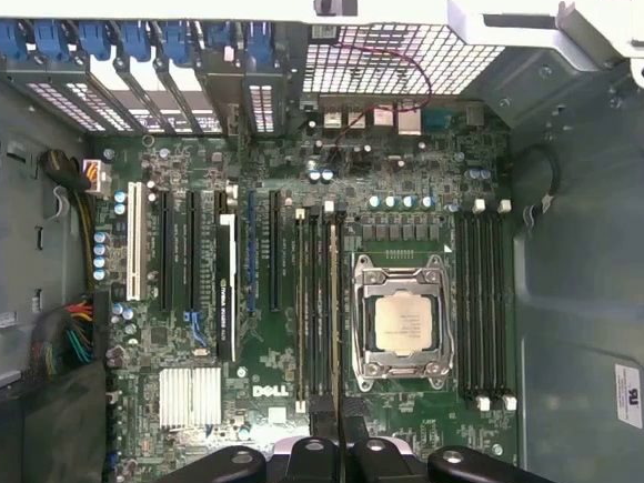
Along the camera's viewing axis, the processor near [404, 321] is 33.1cm out.
The white sticker near [630, 395] is at a depth of 23.4cm.
For pixel [215, 462] versus pixel [49, 398], closer to the camera is pixel [215, 462].
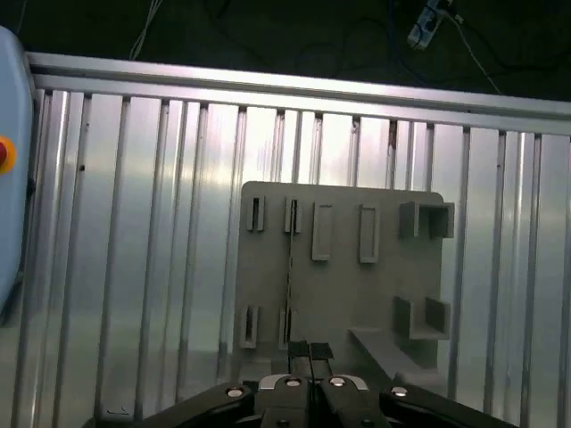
Along the camera's viewing axis, the grey tray near [375, 295] is 35.5cm out.
Pixel [229, 226] is at a depth of 36.3cm.
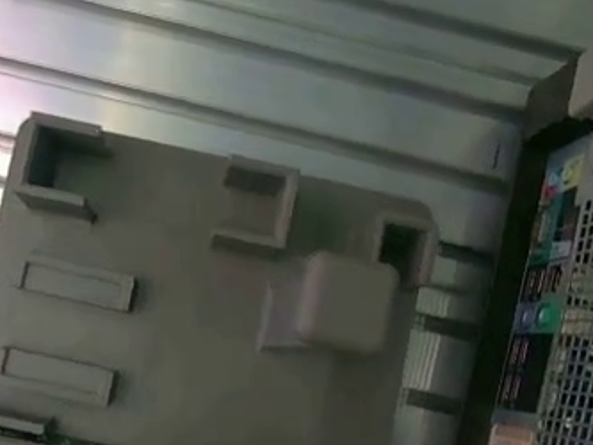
Along the camera's viewing axis, pixel [79, 178] is 35.0cm out.
The tray near [173, 319] is at a depth of 34.6cm.
